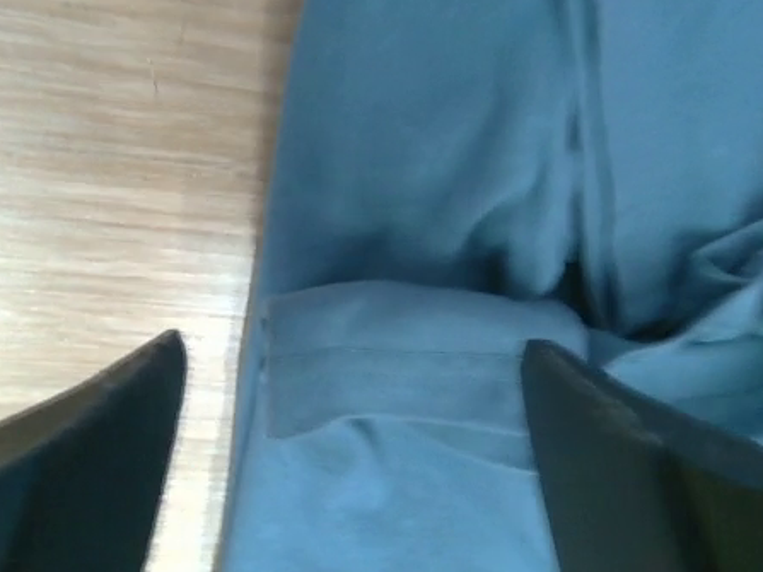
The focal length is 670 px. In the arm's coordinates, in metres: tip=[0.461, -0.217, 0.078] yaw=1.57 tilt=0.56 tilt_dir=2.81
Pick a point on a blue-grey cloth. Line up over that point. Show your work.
Blue-grey cloth: pixel (601, 101)
Spot straight below the gripper: (334, 291)
Error right in the image ≈ 0.080 m
Error up in the image ≈ 0.047 m
Image right, in the arm's axes = (cos(yaw), sin(yaw)) = (cos(1.57), sin(1.57)) = (0.001, 1.000)
Image up, in the arm's axes = (-sin(yaw), cos(yaw)) = (-1.000, 0.001)
Move = error right × image right + error up × image up = 0.080 × (0.001, 1.000) + 0.047 × (-1.000, 0.001) = (-0.047, 0.080) m
New position = tip + move = (0.461, -0.217) + (-0.047, 0.080) = (0.414, -0.137) m
Distance to move = √((-0.047)² + 0.080²) = 0.093 m
Lined up before moving (within 0.02 m)? 0.093 ≥ 0.02, so no
